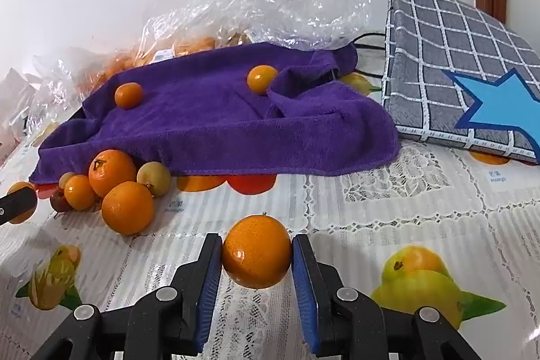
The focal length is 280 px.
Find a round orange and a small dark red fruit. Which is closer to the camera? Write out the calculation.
Round orange: pixel (256, 258), depth: about 10.5 cm
Small dark red fruit: pixel (60, 201), depth: about 20.9 cm
Comparison: 10.5 < 20.9
Answer: round orange
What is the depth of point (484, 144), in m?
0.160
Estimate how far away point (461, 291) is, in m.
0.106
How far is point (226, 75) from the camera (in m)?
0.357
